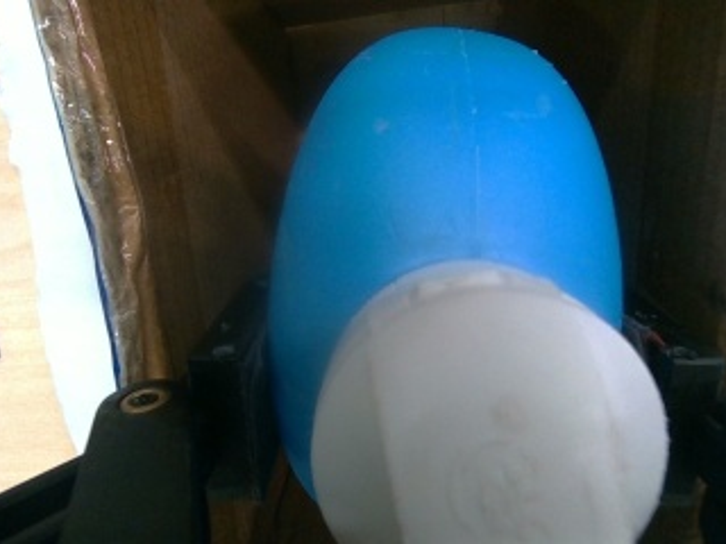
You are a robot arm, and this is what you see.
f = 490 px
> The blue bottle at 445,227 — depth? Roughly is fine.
The depth is 6 cm.
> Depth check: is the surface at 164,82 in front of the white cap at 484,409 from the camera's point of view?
no
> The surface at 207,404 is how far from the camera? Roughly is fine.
Its depth is about 7 cm.
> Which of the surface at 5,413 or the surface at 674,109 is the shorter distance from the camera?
The surface at 674,109 is closer.
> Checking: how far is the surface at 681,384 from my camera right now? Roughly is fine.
7 cm, roughly.
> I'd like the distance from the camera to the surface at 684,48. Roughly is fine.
8 cm from the camera.
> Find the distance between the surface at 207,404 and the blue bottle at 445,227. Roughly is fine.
Estimated: 4 cm.
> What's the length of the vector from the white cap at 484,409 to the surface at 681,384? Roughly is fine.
Somewhere around 3 cm.
